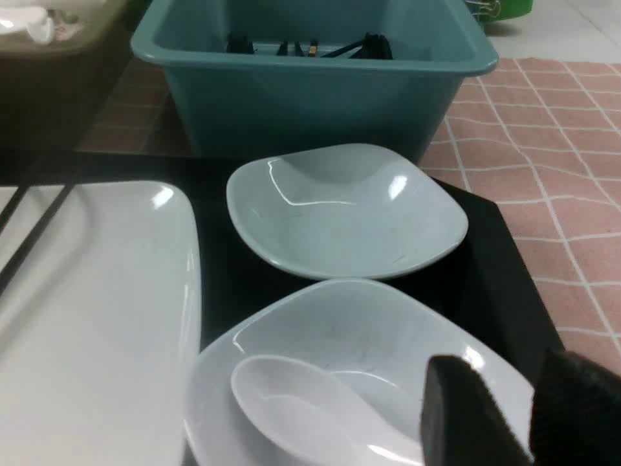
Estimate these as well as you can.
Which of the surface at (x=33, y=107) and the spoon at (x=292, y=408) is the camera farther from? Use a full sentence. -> In terms of distance to the camera, between the surface at (x=33, y=107) and the spoon at (x=292, y=408) the larger belongs to the surface at (x=33, y=107).
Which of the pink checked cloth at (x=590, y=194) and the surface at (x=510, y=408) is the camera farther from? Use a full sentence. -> In terms of distance to the camera, between the pink checked cloth at (x=590, y=194) and the surface at (x=510, y=408) the larger belongs to the pink checked cloth at (x=590, y=194).
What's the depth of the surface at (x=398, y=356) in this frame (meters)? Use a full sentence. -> Relative to the camera, the surface at (x=398, y=356) sits at a depth of 0.281 m.
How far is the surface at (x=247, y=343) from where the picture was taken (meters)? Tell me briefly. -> The surface at (x=247, y=343) is at a depth of 0.269 m.
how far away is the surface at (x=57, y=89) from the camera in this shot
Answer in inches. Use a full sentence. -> Seen from the camera, the surface at (x=57, y=89) lies at a depth of 15.2 in.
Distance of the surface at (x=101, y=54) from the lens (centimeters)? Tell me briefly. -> The surface at (x=101, y=54) is at a depth of 42.4 cm.
